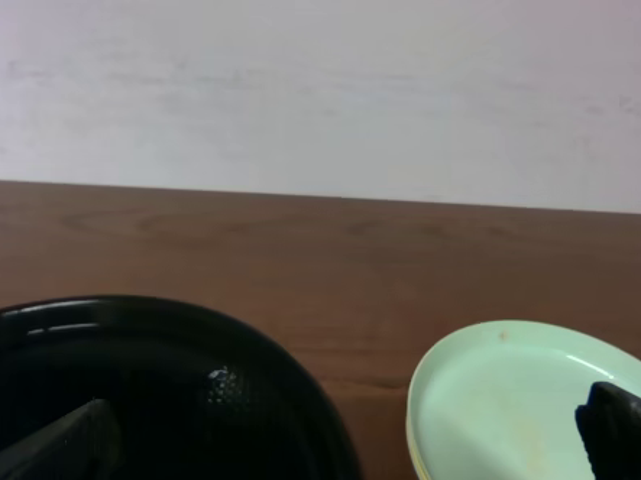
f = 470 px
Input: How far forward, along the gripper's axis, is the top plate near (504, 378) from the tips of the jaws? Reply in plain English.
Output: 198 mm or so.
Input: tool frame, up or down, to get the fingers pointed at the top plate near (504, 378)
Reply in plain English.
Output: The gripper should go down.
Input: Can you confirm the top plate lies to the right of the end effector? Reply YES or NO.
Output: YES.
